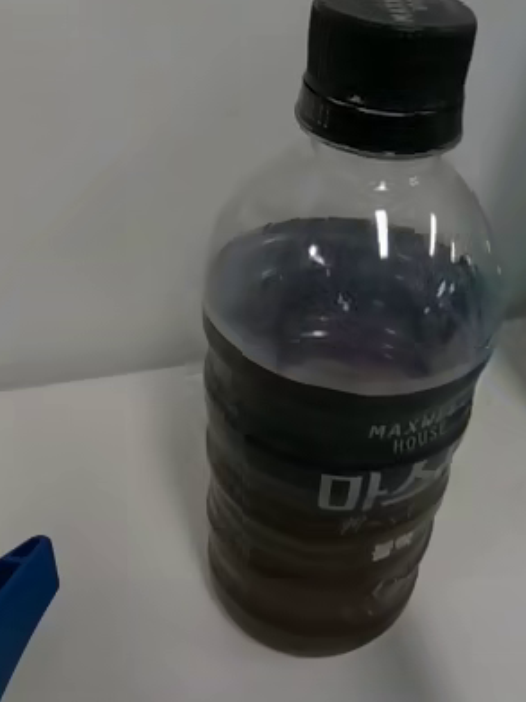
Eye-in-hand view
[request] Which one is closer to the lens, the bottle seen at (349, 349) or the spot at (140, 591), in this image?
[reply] The bottle seen at (349, 349)
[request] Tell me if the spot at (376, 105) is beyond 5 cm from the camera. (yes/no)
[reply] Yes
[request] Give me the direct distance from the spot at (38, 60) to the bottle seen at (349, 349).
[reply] 16.4 cm
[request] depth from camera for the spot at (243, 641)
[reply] 22.3 cm
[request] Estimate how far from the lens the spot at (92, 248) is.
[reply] 28.5 cm
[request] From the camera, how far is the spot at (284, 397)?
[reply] 14.6 cm
